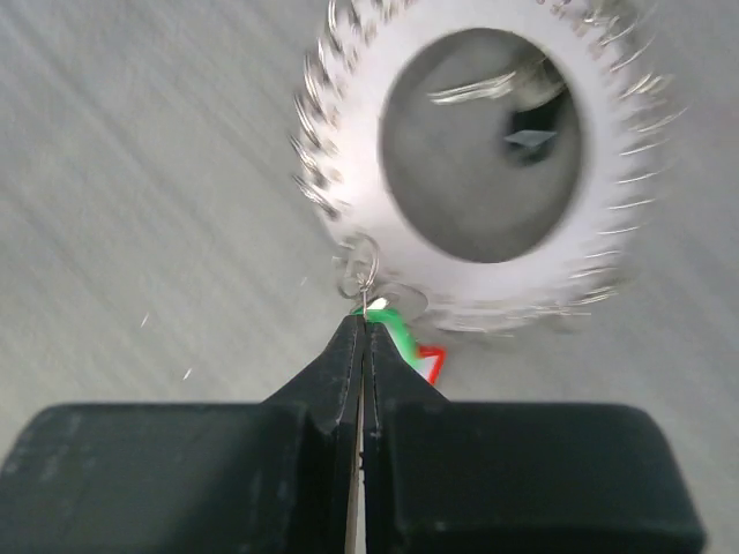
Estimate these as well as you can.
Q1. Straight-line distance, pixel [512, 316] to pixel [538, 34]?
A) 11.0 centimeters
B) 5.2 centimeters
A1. A) 11.0 centimeters

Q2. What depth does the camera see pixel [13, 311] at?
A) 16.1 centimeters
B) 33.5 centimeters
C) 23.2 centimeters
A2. C) 23.2 centimeters

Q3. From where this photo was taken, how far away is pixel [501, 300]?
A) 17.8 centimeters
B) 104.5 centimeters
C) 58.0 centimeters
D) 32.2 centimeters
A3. A) 17.8 centimeters

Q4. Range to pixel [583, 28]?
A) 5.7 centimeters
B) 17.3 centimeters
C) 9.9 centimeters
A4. B) 17.3 centimeters

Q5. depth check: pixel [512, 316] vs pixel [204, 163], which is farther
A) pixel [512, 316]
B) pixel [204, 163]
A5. B) pixel [204, 163]

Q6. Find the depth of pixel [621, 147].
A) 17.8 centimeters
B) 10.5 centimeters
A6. A) 17.8 centimeters

